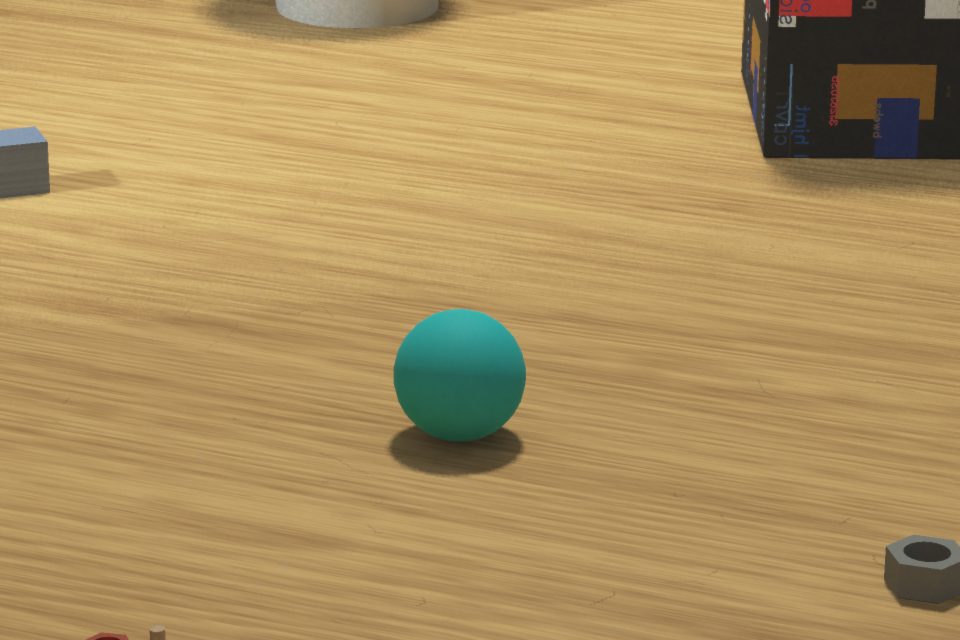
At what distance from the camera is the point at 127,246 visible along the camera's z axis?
0.869 metres

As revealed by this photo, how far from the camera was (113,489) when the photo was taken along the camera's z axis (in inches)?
27.84

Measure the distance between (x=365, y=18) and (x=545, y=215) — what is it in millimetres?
221

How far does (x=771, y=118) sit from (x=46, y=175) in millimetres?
229

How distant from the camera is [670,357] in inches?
31.05

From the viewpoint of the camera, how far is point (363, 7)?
109.2cm

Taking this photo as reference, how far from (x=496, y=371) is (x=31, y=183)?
0.804 ft

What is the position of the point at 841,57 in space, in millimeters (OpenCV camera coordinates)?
(114, -83, 939)

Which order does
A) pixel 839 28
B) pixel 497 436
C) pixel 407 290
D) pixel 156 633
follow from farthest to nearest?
pixel 839 28 > pixel 407 290 > pixel 497 436 > pixel 156 633

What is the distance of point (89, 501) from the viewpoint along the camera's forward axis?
27.58 inches

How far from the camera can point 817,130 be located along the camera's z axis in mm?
947

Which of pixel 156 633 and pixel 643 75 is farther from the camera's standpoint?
pixel 643 75

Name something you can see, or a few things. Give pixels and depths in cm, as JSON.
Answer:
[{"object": "nut", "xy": [923, 568], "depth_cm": 65.0}]

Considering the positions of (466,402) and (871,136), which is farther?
(871,136)

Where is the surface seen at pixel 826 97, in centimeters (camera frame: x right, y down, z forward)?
(11.0, -7.1, 94.3)

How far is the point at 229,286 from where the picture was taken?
83.8 centimetres

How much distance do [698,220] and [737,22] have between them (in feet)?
0.752

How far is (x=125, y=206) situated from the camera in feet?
2.963
